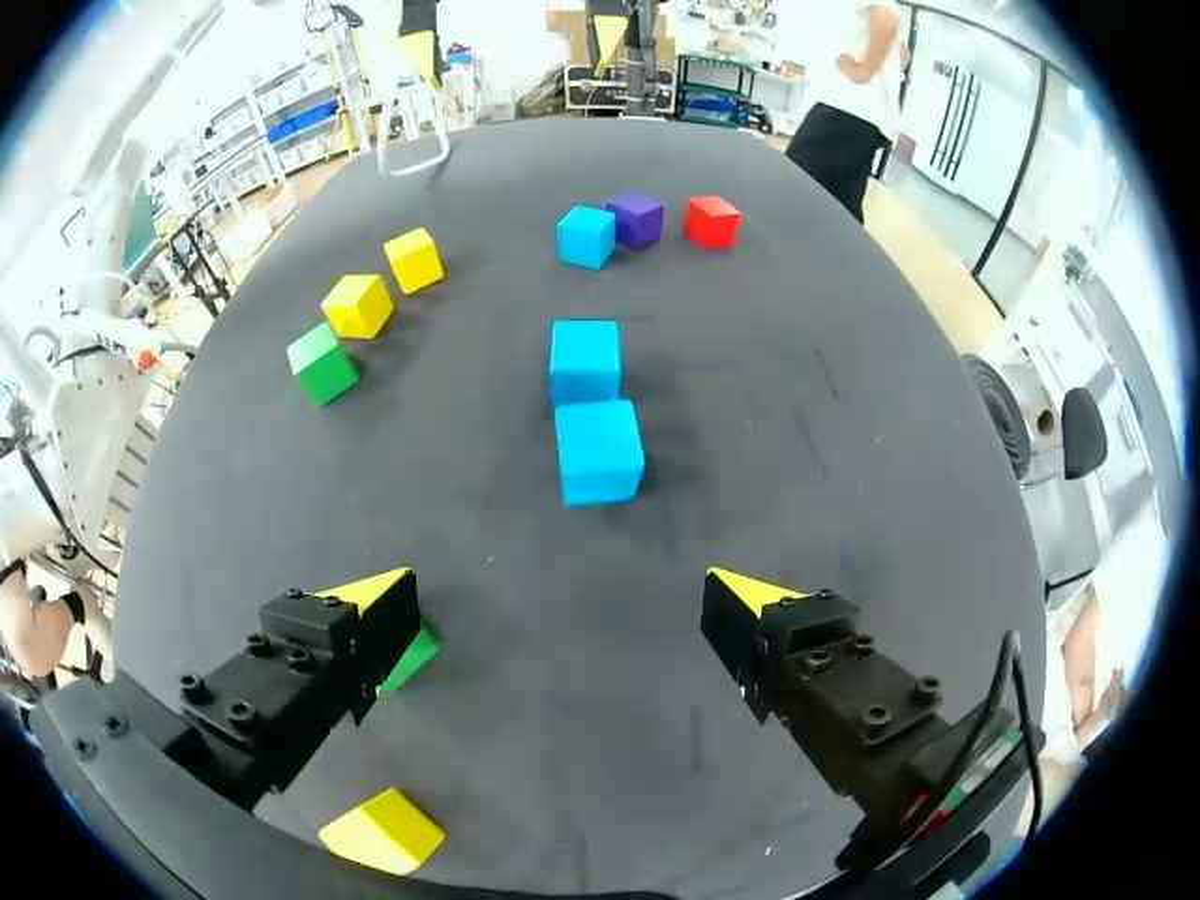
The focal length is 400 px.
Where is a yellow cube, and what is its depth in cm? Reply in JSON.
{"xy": [415, 257], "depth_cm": 22.5}
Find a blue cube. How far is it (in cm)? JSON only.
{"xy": [602, 460], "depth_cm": 14.1}
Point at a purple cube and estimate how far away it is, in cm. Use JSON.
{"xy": [640, 214], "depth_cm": 23.5}
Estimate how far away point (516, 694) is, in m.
0.12
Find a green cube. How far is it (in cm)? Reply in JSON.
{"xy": [323, 366], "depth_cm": 17.9}
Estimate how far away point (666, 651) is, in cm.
13.1
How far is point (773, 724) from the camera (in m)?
0.11
